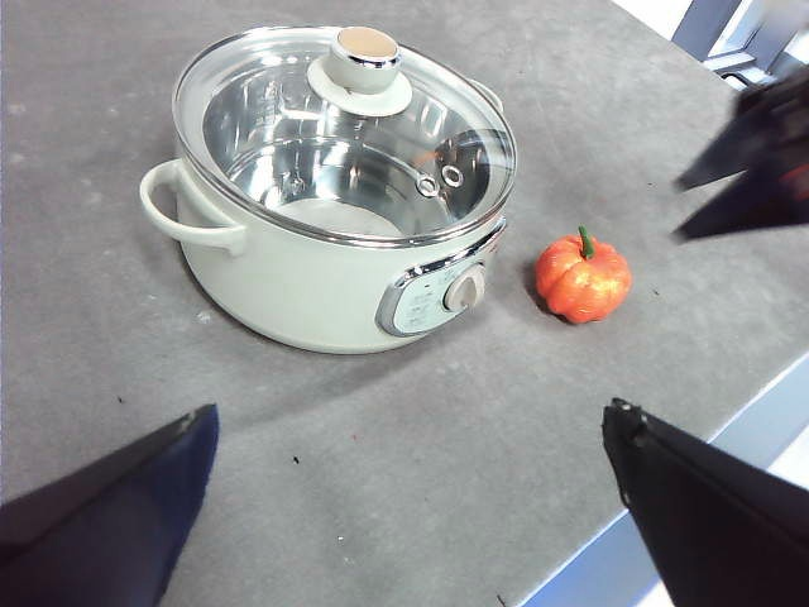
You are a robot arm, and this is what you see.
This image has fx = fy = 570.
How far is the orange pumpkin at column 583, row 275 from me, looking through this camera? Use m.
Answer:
0.496 m
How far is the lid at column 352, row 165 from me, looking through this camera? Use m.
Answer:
0.511 m
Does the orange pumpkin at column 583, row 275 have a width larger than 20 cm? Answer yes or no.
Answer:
No
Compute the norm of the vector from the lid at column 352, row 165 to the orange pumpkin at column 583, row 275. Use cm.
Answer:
22.5 cm
